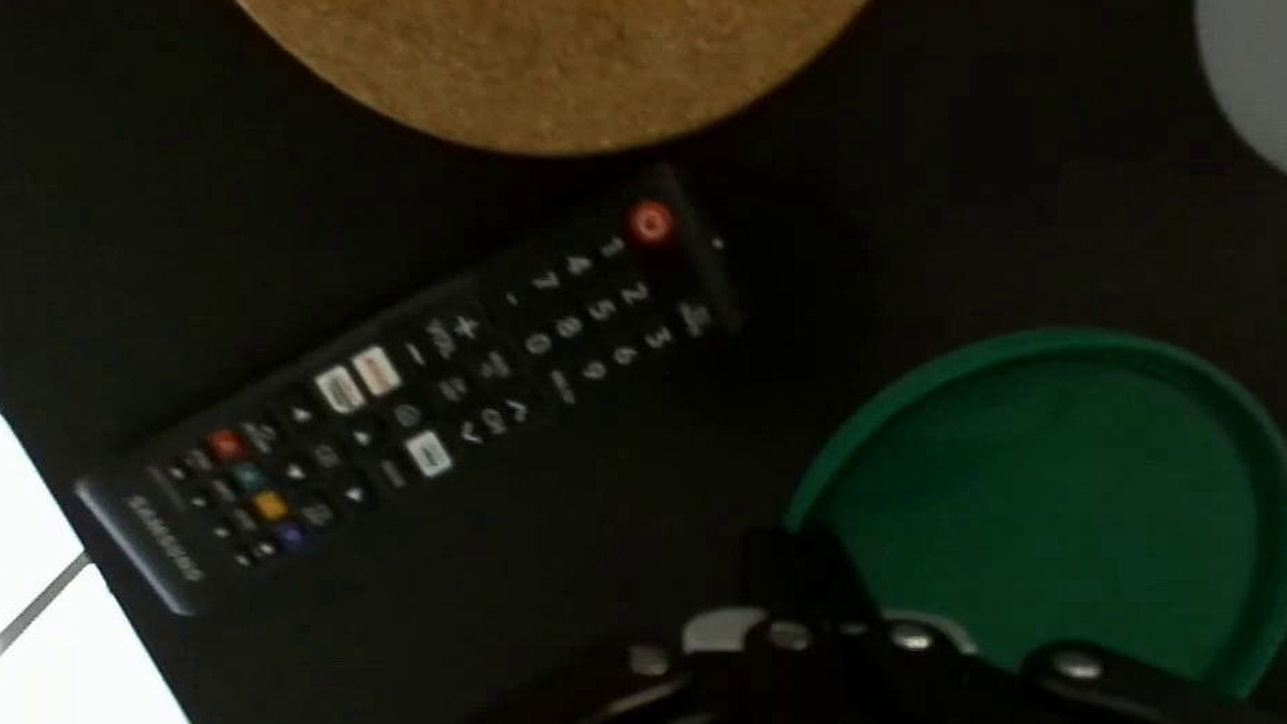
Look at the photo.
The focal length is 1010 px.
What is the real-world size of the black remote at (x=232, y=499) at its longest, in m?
Best guess, 0.168 metres.
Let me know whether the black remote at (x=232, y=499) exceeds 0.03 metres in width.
yes
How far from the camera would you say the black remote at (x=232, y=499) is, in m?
I'd say 0.253 metres.
